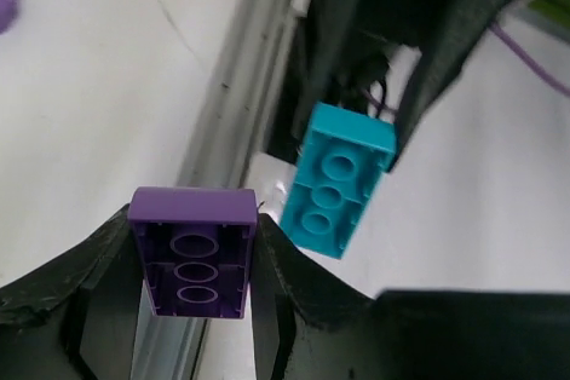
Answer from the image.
- Can I get the width of the small teal brick at [349, 149]? Roughly is fine.
- The span of the small teal brick at [349, 149] from edge to edge is 3 cm.
- Which is at a greater distance from the camera, the purple brick at [195, 234] or the small teal brick at [349, 149]?
- As for the purple brick at [195, 234] and the small teal brick at [349, 149], the farther away is the small teal brick.
